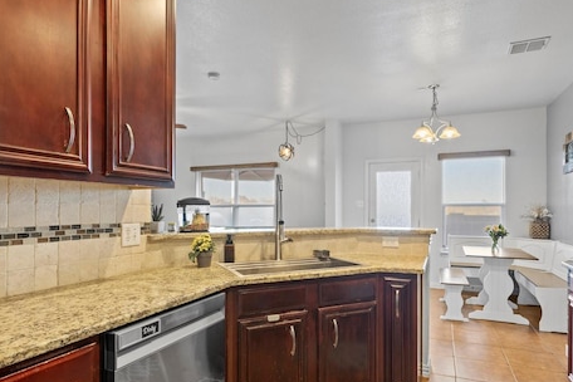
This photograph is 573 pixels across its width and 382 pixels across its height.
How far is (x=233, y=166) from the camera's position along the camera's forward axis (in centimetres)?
701

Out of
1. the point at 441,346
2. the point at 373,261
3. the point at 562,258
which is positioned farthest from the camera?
the point at 562,258

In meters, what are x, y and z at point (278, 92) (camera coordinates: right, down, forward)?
(-0.09, -1.23, 4.61)

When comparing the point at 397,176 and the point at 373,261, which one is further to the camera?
the point at 397,176

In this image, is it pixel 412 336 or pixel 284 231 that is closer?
pixel 412 336

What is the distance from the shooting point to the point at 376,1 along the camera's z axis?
260cm

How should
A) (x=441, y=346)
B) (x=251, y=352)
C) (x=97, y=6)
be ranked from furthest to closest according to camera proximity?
1. (x=441, y=346)
2. (x=251, y=352)
3. (x=97, y=6)

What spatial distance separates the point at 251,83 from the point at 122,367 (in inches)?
144

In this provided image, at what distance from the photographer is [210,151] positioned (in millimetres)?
7235

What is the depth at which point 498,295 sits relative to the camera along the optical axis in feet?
12.6

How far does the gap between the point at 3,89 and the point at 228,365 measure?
1.44 metres

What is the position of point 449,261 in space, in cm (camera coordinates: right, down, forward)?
(243, 106, 519)

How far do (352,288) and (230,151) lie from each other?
5.37m

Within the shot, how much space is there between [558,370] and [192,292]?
9.53 ft

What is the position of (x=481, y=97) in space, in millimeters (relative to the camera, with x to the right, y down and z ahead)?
(2551, -1209, 4645)

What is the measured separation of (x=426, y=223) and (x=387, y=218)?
619 millimetres

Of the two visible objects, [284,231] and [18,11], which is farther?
[284,231]

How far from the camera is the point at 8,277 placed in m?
1.45

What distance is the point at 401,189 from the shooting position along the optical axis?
5.83 metres

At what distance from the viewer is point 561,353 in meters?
2.92

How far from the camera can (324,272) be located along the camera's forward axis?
2.00 metres

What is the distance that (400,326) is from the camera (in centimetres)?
209

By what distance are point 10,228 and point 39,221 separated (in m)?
0.11
